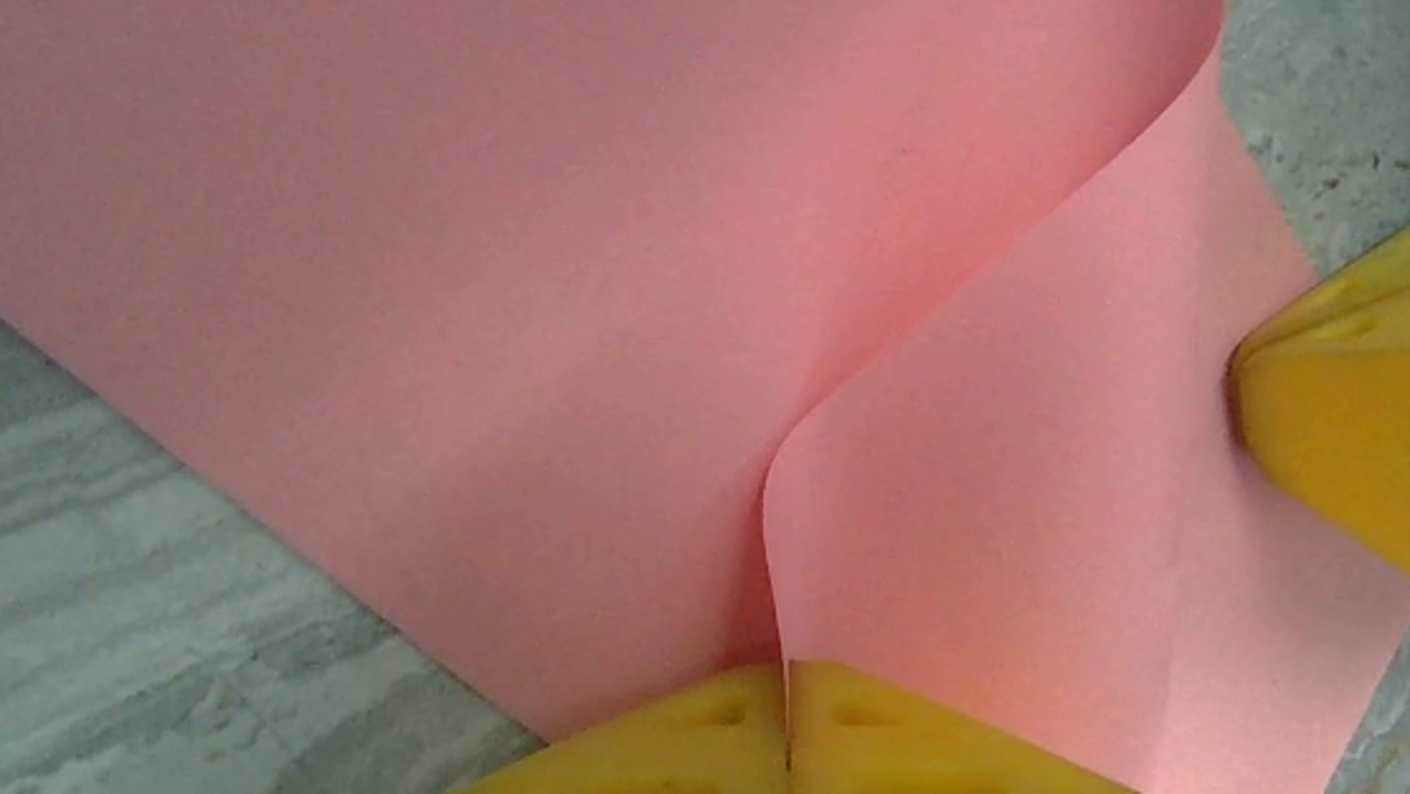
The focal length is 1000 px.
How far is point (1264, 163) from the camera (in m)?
0.120
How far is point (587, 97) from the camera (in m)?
0.082
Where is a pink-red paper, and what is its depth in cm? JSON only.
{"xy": [630, 178], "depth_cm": 8.4}
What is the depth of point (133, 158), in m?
0.068
